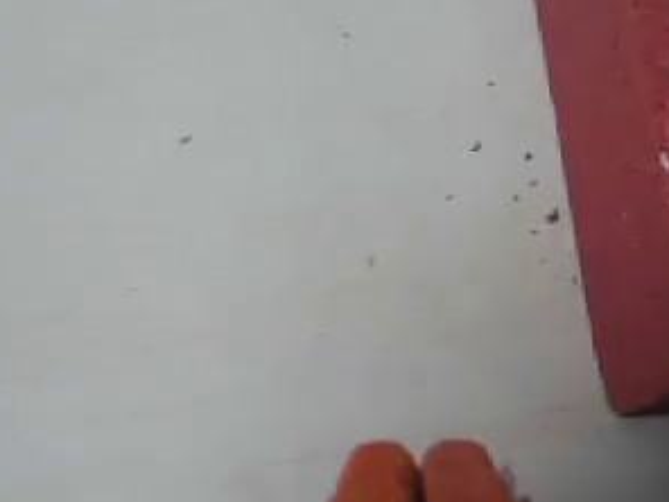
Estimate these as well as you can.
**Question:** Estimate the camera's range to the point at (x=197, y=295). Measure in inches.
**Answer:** It's roughly 9.8 in from the lens.

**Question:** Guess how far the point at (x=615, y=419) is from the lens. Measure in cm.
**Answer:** Looks like 25.8 cm.

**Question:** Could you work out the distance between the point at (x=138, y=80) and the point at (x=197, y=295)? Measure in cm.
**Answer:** Around 5.3 cm.

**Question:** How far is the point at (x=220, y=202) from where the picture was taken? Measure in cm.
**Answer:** 25.5 cm or so.

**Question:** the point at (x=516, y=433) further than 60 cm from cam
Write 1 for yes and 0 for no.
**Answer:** 0

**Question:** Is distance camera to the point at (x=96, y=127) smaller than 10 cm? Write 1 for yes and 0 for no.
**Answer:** 0

